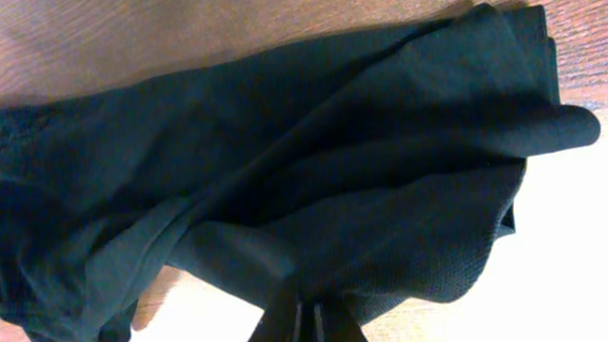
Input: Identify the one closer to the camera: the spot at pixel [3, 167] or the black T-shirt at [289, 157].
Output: The black T-shirt at [289, 157], it seems.
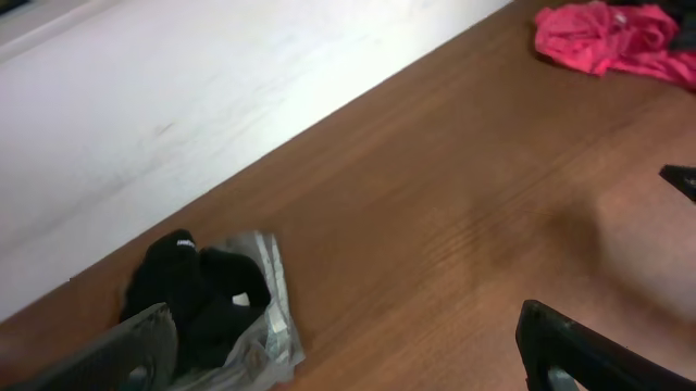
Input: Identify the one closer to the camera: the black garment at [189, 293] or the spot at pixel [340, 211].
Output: The black garment at [189, 293], it seems.
